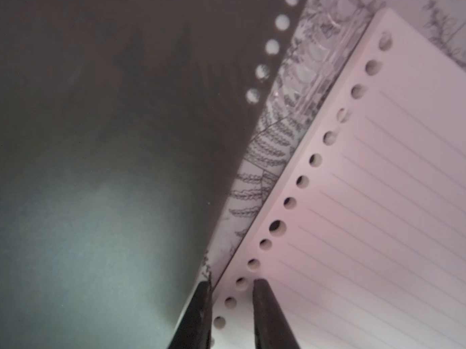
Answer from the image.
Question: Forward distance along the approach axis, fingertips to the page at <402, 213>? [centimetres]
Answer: 1.7 cm

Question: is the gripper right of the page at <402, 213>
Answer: no

